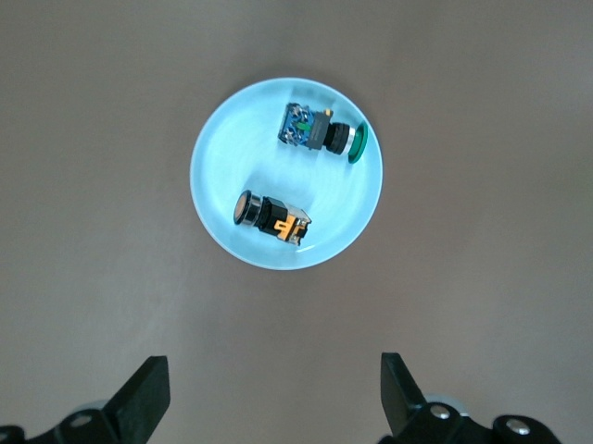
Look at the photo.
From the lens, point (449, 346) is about 46 centimeters away.
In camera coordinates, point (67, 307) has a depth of 36 centimeters.
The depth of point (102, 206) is 34 centimeters.
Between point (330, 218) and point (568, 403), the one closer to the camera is point (330, 218).
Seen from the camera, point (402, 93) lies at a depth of 35 centimeters.
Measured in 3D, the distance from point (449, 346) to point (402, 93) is 32 centimeters.
